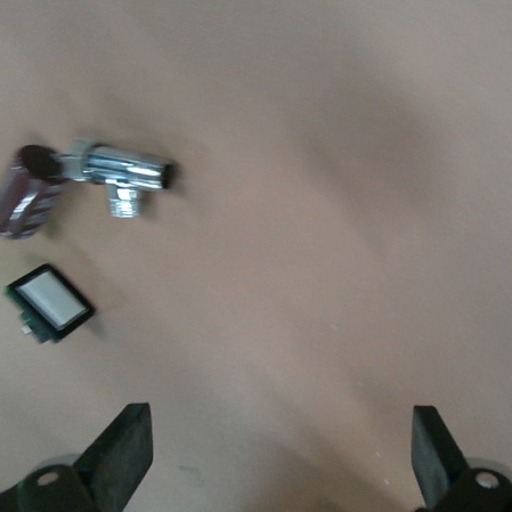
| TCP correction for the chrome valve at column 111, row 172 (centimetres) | left by 10 / up by 10 |
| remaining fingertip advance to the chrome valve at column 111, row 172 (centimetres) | 9 |
